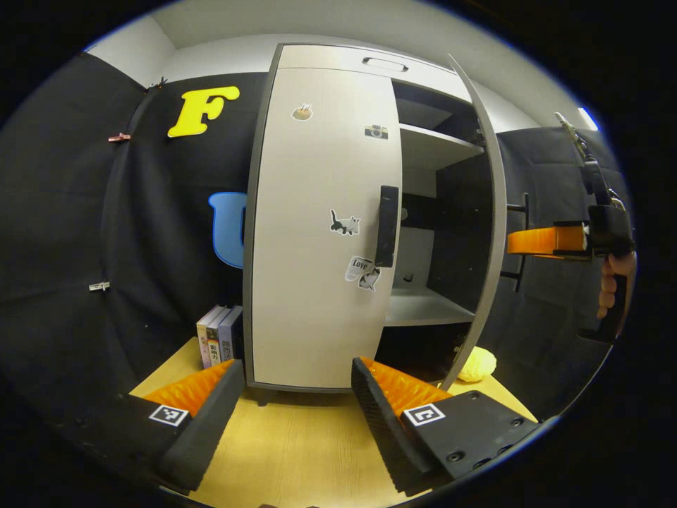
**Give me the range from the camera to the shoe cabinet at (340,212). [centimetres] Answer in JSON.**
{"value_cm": 37.9}

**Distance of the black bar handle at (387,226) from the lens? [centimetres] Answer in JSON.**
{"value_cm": 35.5}

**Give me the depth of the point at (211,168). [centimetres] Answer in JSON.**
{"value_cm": 69.5}

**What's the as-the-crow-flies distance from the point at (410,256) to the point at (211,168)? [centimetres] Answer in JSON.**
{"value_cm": 79.1}

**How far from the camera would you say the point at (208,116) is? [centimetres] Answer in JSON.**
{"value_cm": 64.6}

